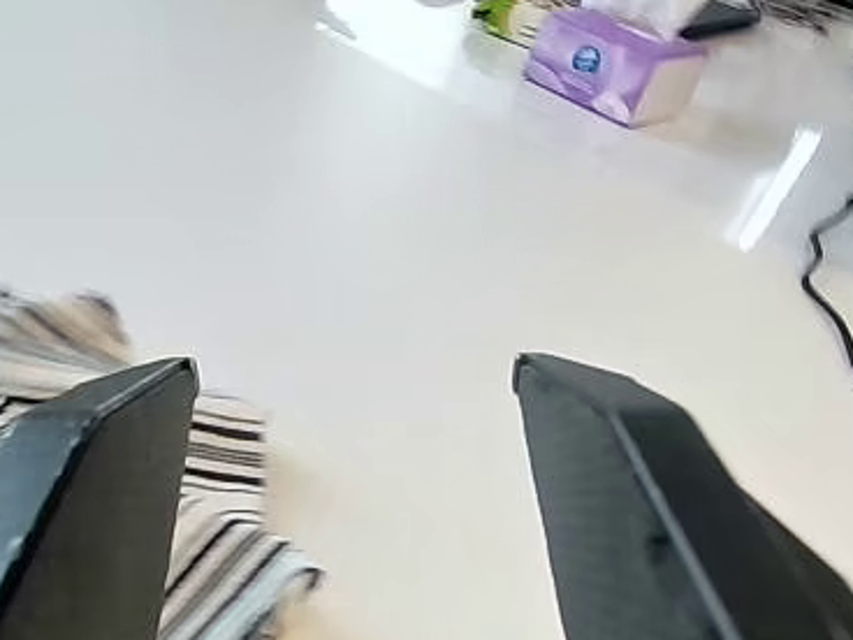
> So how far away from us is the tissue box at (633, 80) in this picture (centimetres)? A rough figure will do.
Roughly 61 cm from the viewpoint.
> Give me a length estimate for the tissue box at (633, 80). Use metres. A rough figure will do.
Maybe 0.16 m.
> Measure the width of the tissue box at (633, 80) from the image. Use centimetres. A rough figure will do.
I'd say 8 cm.
